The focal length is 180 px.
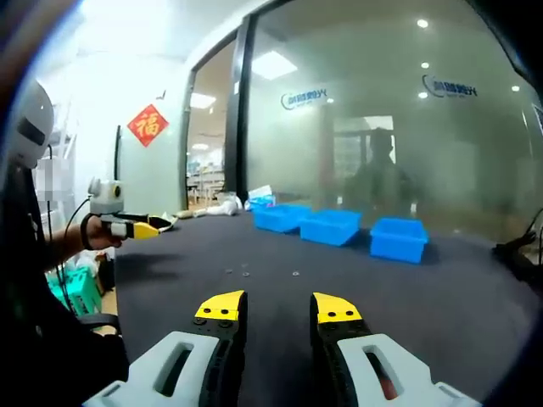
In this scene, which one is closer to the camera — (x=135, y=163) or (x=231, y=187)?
(x=231, y=187)

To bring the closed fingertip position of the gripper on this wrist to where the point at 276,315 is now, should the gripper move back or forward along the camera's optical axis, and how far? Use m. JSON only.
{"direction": "forward", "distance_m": 0.050}

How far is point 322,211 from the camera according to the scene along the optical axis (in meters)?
0.535

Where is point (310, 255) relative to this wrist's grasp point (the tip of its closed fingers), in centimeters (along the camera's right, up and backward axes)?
(5.0, -3.6, -21.5)

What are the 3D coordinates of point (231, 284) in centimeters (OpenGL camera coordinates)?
(-7.0, -10.9, -23.8)

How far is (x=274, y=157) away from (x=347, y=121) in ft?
1.303

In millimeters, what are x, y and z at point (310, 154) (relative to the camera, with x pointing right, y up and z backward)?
(128, 231, -730)

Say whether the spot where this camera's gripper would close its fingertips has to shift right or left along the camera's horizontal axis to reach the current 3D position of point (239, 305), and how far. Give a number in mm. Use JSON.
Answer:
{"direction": "left", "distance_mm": 32}

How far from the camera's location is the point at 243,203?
1017 mm

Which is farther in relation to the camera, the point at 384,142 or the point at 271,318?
the point at 384,142

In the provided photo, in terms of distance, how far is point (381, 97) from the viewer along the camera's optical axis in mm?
487

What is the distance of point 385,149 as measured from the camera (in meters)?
0.525

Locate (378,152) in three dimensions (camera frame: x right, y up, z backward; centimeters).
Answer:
(34.9, 20.1, -54.3)

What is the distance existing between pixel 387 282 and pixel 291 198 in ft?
2.091

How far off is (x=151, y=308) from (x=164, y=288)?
0.160ft

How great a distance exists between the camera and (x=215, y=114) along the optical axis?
1306 millimetres

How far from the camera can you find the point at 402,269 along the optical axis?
0.823 feet

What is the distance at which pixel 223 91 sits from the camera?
119.4 cm

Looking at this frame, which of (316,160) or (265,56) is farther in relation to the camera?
(265,56)

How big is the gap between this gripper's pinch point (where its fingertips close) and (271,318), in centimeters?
8.0

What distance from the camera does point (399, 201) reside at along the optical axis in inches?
20.54

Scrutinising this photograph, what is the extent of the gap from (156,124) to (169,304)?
1839 millimetres

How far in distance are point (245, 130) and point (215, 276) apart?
0.917 metres

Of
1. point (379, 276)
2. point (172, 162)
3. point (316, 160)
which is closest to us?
point (379, 276)

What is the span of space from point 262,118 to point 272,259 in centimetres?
80.5

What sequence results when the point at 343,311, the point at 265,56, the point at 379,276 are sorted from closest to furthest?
the point at 343,311 → the point at 379,276 → the point at 265,56

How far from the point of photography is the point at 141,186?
1328 mm
